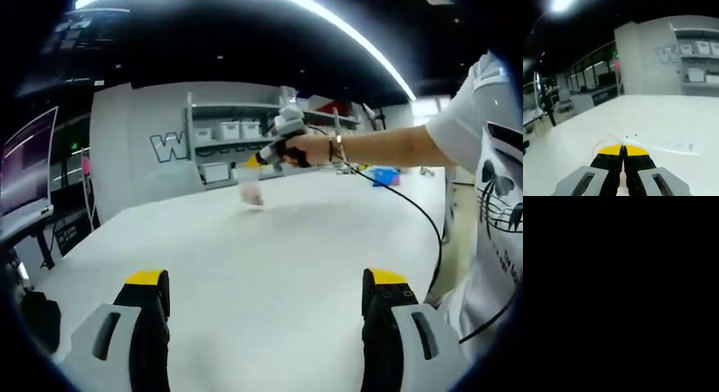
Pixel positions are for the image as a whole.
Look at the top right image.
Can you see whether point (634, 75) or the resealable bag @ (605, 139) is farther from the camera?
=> Point (634, 75) is more distant.
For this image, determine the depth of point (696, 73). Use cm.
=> It's about 142.7 centimeters away.
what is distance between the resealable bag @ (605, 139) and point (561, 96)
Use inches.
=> My estimate is 119.1 inches.
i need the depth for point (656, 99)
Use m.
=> 0.716 meters or so.
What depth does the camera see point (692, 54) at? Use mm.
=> Looks like 1205 millimeters.
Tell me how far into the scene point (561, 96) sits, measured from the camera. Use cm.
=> The depth is 264.2 centimeters.
